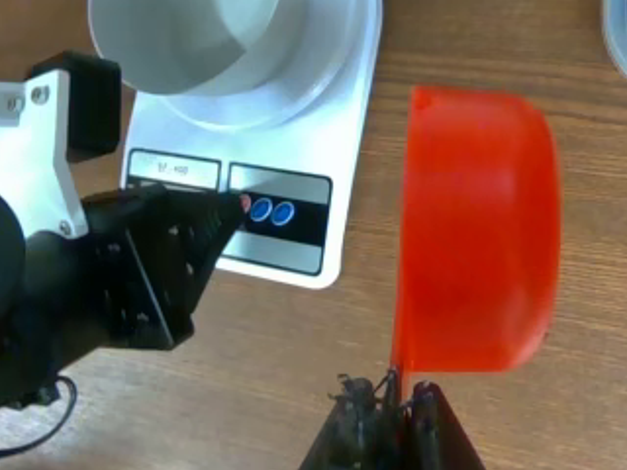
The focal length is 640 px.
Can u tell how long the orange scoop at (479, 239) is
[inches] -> approximately 1.8 in
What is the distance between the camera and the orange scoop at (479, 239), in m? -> approximately 0.094 m
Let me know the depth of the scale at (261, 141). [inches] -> approximately 14.4 in
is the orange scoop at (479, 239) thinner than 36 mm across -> yes
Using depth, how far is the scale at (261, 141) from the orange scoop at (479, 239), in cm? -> approximately 28.9 cm
